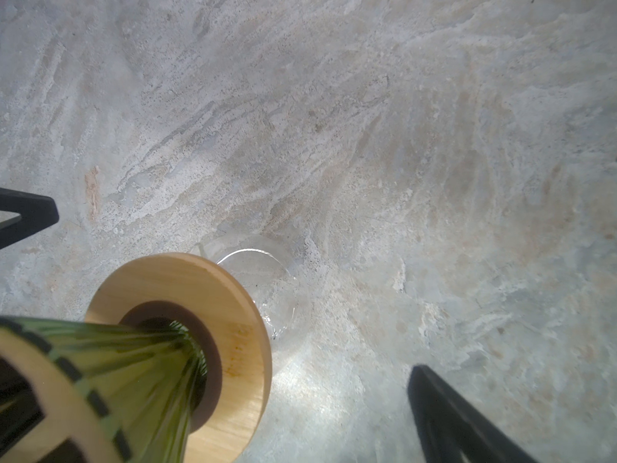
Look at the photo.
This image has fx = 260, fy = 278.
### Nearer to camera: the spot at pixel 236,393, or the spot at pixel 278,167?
The spot at pixel 236,393

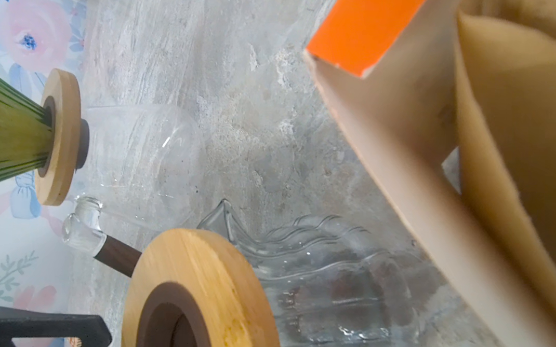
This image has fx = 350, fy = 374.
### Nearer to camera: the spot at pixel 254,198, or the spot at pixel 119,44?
The spot at pixel 254,198

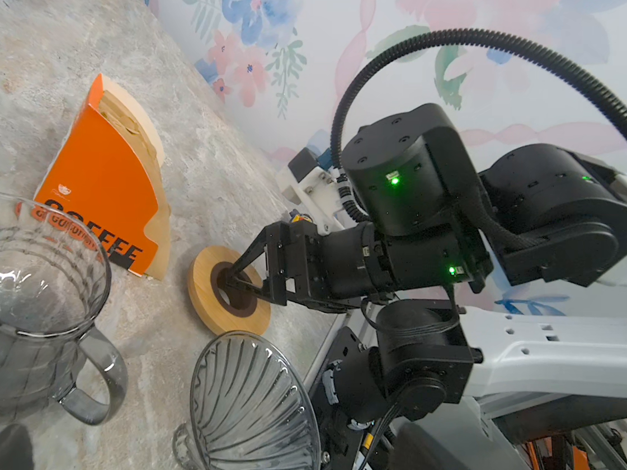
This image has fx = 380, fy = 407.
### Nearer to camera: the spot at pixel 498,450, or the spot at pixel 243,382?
The spot at pixel 243,382

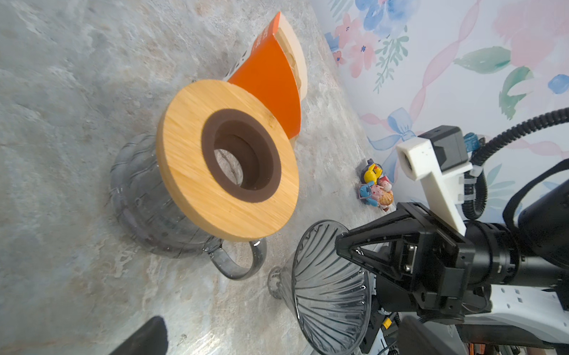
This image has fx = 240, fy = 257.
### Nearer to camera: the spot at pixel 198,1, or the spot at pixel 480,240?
The spot at pixel 480,240

